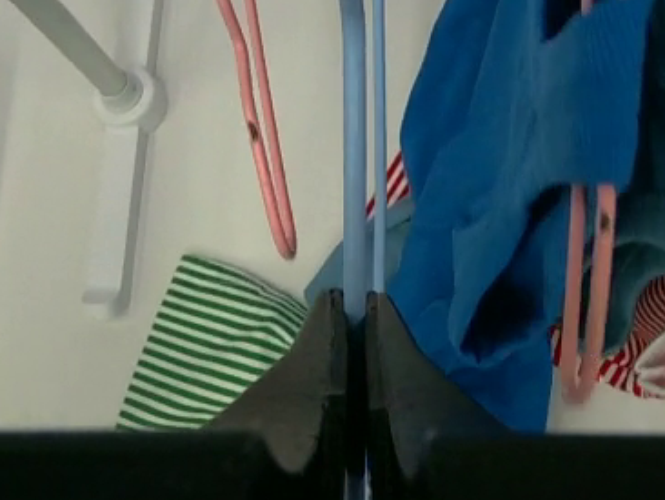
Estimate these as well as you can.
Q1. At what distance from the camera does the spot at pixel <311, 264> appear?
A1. I'd say 56 cm.

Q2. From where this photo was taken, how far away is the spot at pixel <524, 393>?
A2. Estimated at 47 cm.

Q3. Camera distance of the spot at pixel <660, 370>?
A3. Estimated at 30 cm.

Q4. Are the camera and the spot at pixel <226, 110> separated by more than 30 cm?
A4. yes

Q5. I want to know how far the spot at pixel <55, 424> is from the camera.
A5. Estimated at 56 cm.

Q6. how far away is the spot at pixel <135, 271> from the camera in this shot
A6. 58 cm from the camera.

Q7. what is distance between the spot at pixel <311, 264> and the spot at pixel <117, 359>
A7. It comes to 17 cm.

